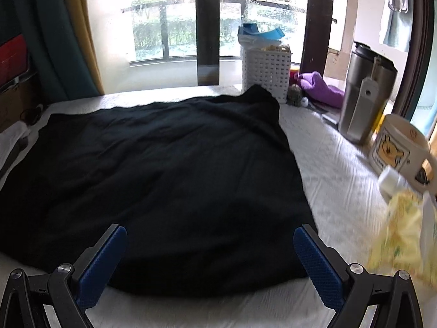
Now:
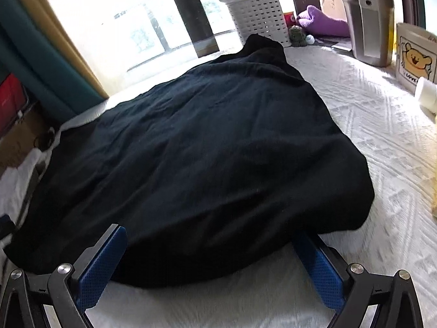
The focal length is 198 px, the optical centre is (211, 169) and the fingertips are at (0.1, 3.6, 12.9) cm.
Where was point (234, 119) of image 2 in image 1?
[225, 169]
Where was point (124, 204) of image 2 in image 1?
[115, 218]
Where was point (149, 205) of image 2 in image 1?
[140, 226]
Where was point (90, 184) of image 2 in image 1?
[81, 186]
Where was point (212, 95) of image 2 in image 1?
[208, 136]
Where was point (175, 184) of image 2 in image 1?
[166, 214]
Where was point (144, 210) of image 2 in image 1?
[135, 229]
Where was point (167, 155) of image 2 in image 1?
[162, 185]
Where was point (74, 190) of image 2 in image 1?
[62, 187]
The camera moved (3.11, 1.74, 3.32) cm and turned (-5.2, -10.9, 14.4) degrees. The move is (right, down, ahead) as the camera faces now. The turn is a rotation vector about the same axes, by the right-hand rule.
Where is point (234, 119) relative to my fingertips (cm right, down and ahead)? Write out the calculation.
Same point in image 1: (225, 169)
Lens distortion: small
Without the rotation = (225, 169) rotated by (5.2, 10.9, -14.4) degrees = (261, 142)
Disparity in x = 261 - 234 = 27 px
Pixels from centre = 261 - 211 = 50 px
Depth = (focal length * move right - pixels from centre * move ahead) / disparity = (198 * 3.11 - 50 * 3.32) / 27 = (615.78 - 166) / 27 = 449.78 / 27 = 16.7 cm
Right of the camera = (x - centre x) * depth / focal length = (234 - 211) * 16.7 / 198 = 1.9 cm
Down from the camera = (y - centre y) * depth / focal length = (119 - 169) * 16.7 / 198 = -4.2 cm
Offset = (right, down, depth) - fingertips = (1.9, -4.2, 16.7) - (0.1, 3.6, 12.9) = (1.8, -7.8, 3.8) cm
Between the fingers? no
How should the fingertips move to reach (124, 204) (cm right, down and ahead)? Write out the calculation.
Same point in image 1: (115, 218)
Lens distortion: significant, but it mostly cancels in the depth
Without the rotation = (115, 218) rotated by (5.2, 10.9, -14.4) degrees = (171, 213)
Disparity in x = 171 - 124 = 47 px
Pixels from centre = 171 - 211 = -40 px
Depth = (focal length * move right - pixels from centre * move ahead) / disparity = (198 * 3.11 - (-40) * 3.32) / 47 = (615.78 - (-132.8)) / 47 = 748.58 / 47 = 15.9 cm
Right of the camera ≈ -7.6 cm
Down from the camera ≈ 3.1 cm
Offset = (right, down, depth) - fingertips = (-7.6, 3.1, 15.9) - (0.1, 3.6, 12.9) = (-7.7, -0.5, 3.0) cm
Between the fingers? no
